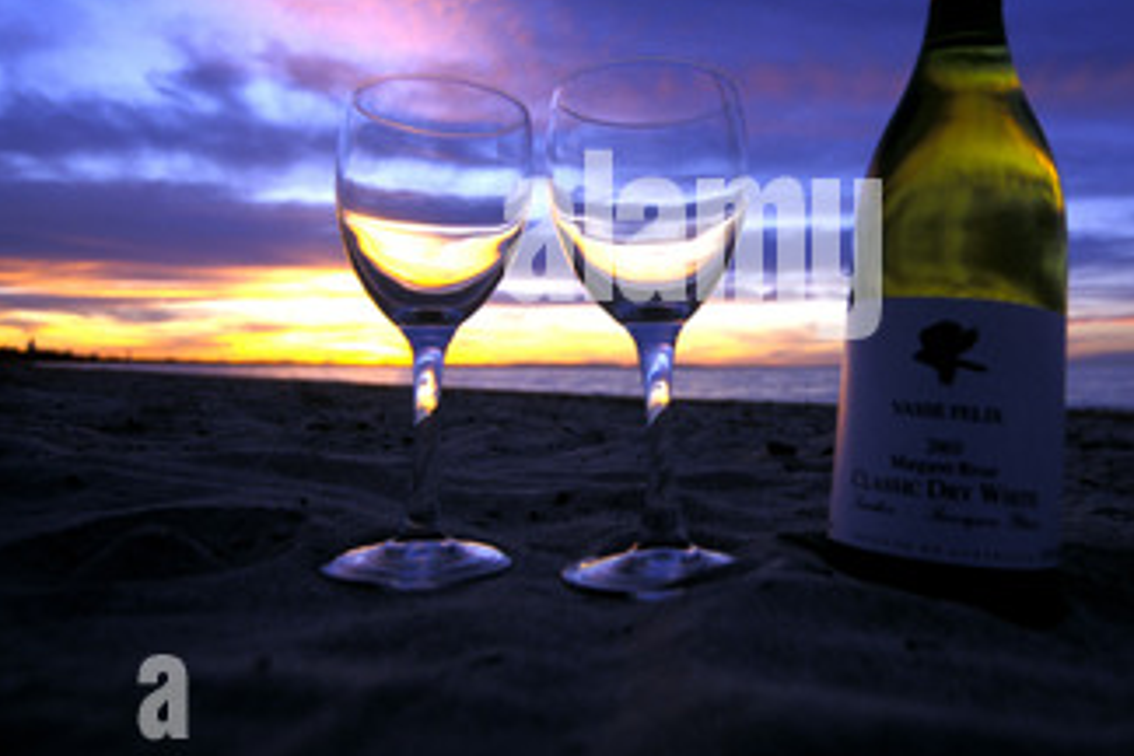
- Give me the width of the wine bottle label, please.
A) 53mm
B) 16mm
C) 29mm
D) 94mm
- D)
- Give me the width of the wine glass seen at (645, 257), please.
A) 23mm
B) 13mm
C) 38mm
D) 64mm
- D)
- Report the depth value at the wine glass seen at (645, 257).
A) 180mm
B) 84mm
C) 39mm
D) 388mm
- D)
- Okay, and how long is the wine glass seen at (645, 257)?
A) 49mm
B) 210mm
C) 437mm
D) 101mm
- B)
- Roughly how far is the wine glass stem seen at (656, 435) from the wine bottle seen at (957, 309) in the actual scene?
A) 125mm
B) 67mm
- A)
